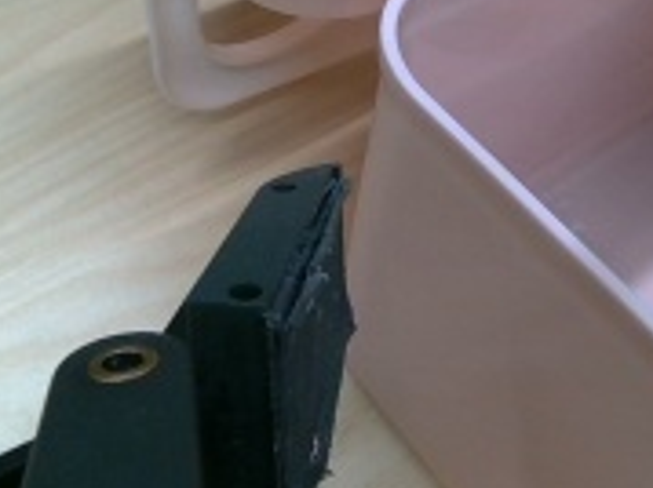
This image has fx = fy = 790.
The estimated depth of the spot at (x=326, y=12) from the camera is 18.4 cm.
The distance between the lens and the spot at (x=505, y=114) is 22.3 cm.
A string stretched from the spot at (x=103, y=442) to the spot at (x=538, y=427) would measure 11.4 cm.
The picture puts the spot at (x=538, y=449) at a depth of 16.4 cm.
